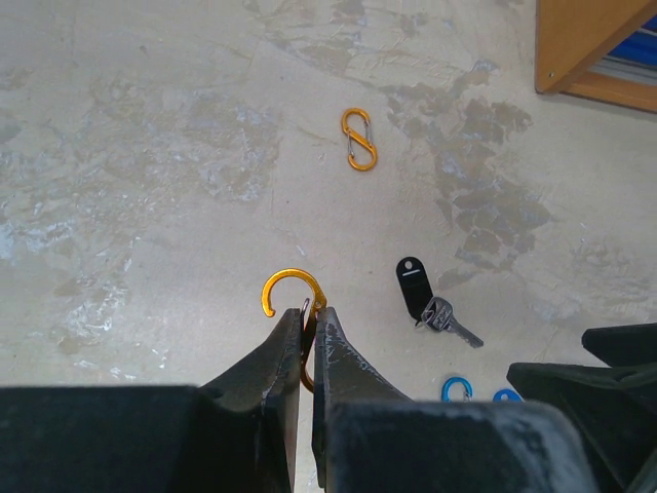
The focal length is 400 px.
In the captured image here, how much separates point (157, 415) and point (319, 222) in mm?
270

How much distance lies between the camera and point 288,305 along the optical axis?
286 mm

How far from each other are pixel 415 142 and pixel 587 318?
7.76 inches

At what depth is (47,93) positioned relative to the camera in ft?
0.944

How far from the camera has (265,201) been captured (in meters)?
0.296

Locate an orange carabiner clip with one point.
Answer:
(290, 285)

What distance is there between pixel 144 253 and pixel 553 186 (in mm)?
326

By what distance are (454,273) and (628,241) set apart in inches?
6.29

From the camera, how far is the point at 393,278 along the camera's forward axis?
0.299m

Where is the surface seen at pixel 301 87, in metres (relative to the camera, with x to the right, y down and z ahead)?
(-0.026, -0.128, 0.316)

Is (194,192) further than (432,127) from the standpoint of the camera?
No

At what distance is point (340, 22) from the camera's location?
331 mm

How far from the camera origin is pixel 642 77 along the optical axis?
1.164 ft

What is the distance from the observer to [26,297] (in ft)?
0.862

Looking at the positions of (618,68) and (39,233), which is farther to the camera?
(618,68)

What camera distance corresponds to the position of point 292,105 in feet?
1.024

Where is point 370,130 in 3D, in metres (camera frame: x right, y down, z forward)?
(0.029, -0.094, 0.317)

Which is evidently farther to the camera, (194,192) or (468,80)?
(468,80)
